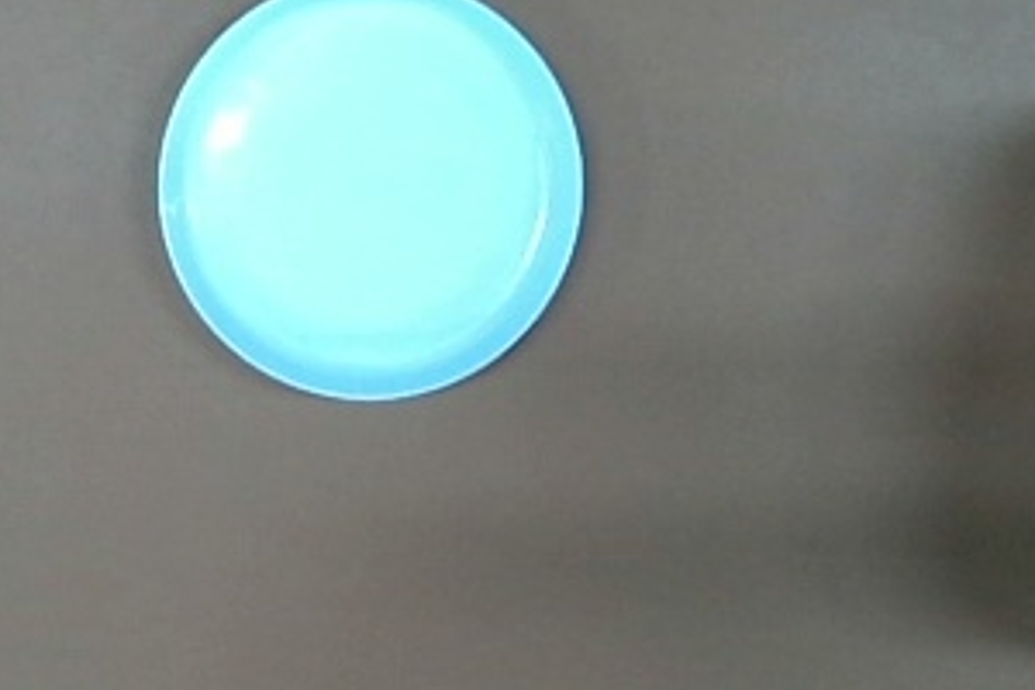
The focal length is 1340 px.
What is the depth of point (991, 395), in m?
0.615
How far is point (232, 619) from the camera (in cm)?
63.1
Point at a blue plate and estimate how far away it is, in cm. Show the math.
Position in the image: (367, 170)
Edges: (160, 186), (581, 186)
Size in pixels = 581 − 160 = 421 px
Real size ≈ 18.6 cm
Distance = focal length × real size / size in pixels = 1340 × 18.6 / 421 = 59.2 cm
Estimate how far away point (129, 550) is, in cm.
62.6
